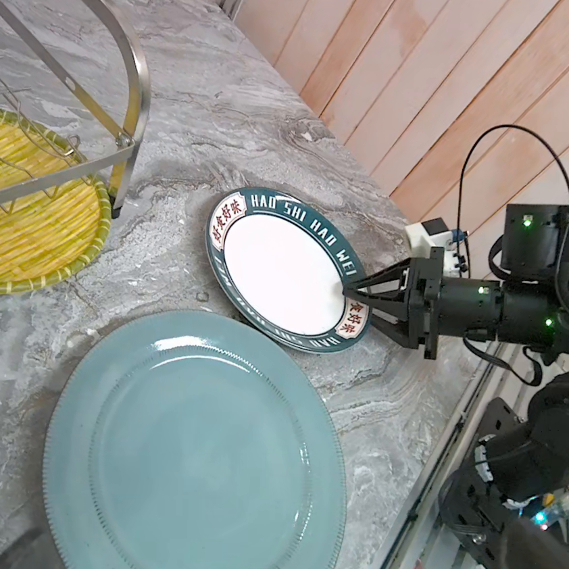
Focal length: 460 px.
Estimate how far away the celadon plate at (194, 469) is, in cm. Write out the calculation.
True size ≈ 21.6 cm
Edge pixels: (43, 485), (344, 485)
Size in pixels = 344 − 43 = 301 px
Depth = focal length × true size ÷ size in pixels = 460 × 21.6 ÷ 301 = 33.0 cm
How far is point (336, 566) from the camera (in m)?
0.345
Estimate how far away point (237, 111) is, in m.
0.634
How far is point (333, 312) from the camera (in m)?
0.495
